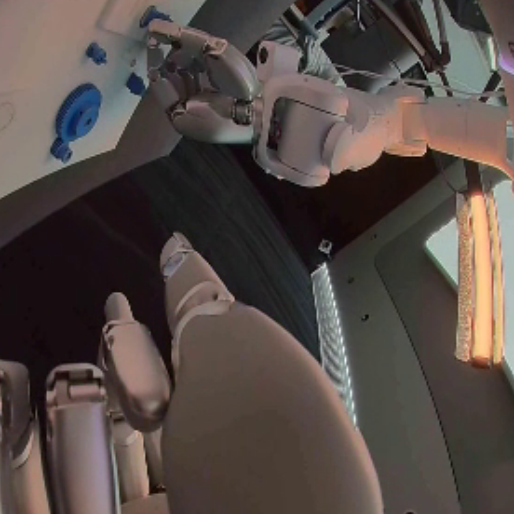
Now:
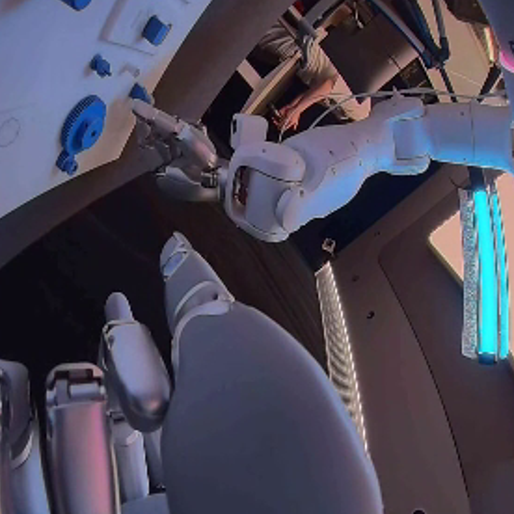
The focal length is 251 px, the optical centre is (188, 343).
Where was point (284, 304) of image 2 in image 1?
[279, 303]
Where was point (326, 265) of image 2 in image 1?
[323, 266]
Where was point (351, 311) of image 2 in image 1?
[346, 314]
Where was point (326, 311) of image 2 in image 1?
[322, 314]
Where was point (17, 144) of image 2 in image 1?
[11, 129]
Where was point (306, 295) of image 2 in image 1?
[302, 297]
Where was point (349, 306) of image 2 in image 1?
[344, 309]
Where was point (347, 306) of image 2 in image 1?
[342, 309]
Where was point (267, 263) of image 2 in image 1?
[264, 264]
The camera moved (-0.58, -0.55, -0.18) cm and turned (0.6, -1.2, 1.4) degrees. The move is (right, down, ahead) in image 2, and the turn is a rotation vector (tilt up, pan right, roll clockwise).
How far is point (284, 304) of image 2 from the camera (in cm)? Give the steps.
Same point in image 1: (279, 303)
Lens distortion: too large to triangulate
Depth by eye ~ 183.4 cm
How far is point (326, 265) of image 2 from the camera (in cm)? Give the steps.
Same point in image 1: (323, 266)
Lens distortion: too large to triangulate
Depth by eye ~ 262.7 cm
